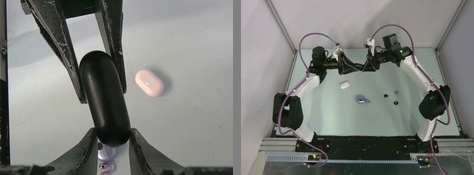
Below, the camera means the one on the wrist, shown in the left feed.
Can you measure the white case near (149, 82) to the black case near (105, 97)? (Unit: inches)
11.6 inches
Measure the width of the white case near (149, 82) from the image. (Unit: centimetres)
4.0 centimetres
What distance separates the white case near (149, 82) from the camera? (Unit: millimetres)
398 millimetres
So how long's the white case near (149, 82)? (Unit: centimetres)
6.7 centimetres
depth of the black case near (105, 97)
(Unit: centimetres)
11.8 centimetres
